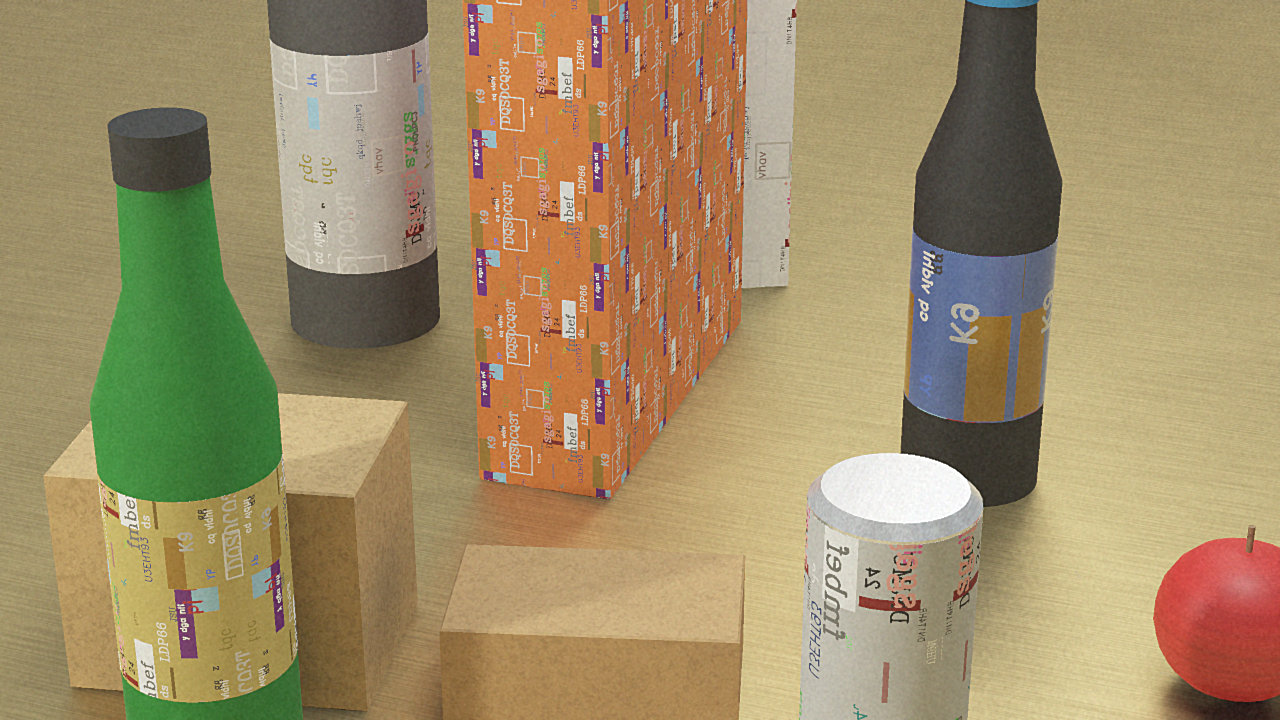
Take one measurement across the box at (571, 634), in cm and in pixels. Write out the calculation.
Physical span ≈ 10.6 cm
Opposite edges: (439, 631), (742, 638)
Span in pixels = √((742 − 439)² + (638 − 631)²) = 303 px
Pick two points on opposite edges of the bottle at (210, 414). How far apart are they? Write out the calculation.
Physical span ≈ 5.8 cm
Opposite edges: (92, 425), (278, 409)
Span in pixels = √((278 − 92)² + (425 − 409)²) = 187 px
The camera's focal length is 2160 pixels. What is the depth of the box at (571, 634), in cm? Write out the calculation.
Distance from the camera = focal length × physical span ÷ span in pixels = 2160 × 10.6 ÷ 303 = 75.6 cm
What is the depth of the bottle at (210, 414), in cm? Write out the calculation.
Distance from the camera = focal length × physical span ÷ span in pixels = 2160 × 5.8 ÷ 187 = 67.0 cm
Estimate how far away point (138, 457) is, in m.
0.68
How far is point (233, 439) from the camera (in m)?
0.68
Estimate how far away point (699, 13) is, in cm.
95.6
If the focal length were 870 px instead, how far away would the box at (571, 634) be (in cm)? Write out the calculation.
Distance from the camera = focal length × physical span ÷ span in pixels = 870 × 10.6 ÷ 303 = 30.4 cm
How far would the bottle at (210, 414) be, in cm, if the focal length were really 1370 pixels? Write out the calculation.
Distance from the camera = focal length × physical span ÷ span in pixels = 1370 × 5.8 ÷ 187 = 42.5 cm
